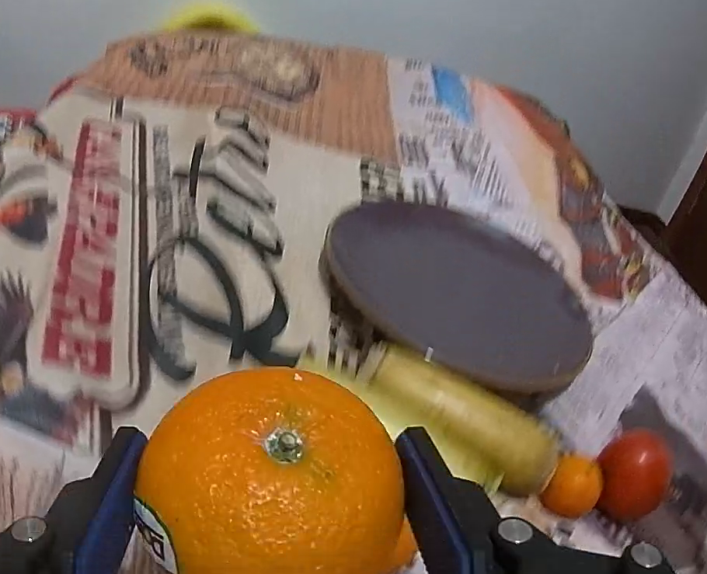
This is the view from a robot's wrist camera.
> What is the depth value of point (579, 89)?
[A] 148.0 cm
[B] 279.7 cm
[A] 148.0 cm
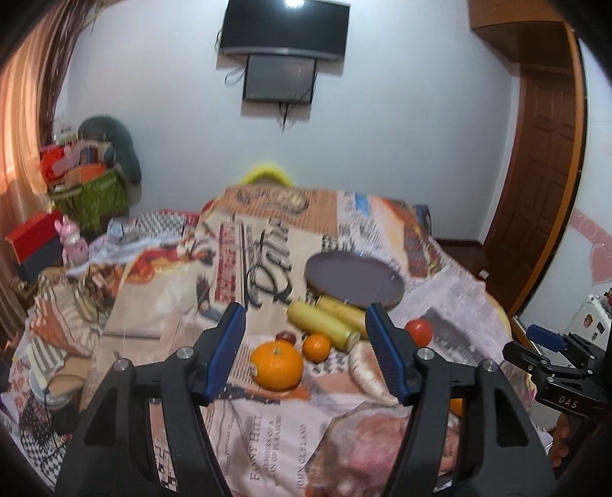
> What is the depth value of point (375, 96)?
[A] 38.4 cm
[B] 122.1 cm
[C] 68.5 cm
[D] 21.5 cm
[B] 122.1 cm
